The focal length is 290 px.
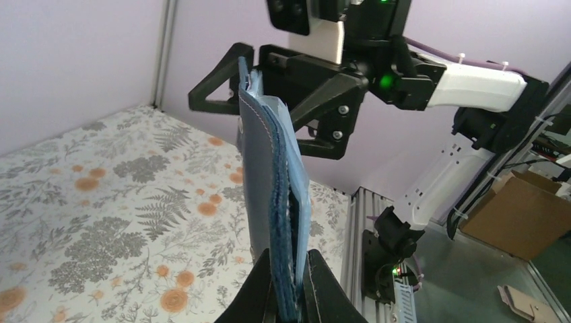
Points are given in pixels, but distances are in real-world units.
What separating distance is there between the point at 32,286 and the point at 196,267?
22.2 cm

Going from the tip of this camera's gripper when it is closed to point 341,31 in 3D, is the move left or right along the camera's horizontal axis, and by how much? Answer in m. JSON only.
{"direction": "right", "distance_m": 0.041}

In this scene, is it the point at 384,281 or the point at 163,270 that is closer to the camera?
the point at 163,270

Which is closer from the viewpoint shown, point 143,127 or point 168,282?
point 168,282

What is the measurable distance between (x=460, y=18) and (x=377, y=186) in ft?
1.651

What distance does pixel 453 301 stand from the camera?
65.5 centimetres

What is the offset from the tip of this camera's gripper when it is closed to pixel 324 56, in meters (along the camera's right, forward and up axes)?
(0.029, 0.141, 0.119)

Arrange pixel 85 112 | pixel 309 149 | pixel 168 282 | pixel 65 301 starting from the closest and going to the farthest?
pixel 309 149 < pixel 65 301 < pixel 168 282 < pixel 85 112

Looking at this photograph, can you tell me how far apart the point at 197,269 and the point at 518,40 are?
858mm

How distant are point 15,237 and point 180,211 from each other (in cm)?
25.1

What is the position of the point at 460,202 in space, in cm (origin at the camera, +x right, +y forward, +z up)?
(52.2, 87.1, -12.5)

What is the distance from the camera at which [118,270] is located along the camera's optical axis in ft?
1.493

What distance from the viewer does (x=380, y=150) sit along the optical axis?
0.875m

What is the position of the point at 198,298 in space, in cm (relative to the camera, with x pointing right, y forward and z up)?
(-14.0, 46.3, -22.0)

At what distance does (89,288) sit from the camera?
41.9cm

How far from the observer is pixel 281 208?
0.072 m

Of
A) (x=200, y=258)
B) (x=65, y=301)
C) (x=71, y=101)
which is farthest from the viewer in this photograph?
(x=71, y=101)

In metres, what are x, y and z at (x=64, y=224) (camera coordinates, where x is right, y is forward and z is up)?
(-0.376, 0.487, -0.108)

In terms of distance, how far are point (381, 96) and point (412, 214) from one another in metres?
0.319

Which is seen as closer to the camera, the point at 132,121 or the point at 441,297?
the point at 441,297

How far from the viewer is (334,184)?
0.956m

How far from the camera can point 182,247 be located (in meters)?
0.531

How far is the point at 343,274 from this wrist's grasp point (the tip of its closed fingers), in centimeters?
57.0

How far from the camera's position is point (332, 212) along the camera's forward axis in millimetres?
784

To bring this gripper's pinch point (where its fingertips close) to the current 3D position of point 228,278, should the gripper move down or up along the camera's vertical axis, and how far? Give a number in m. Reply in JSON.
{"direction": "down", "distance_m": 0.174}

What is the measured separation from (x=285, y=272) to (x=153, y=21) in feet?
2.996

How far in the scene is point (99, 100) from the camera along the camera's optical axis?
0.739m
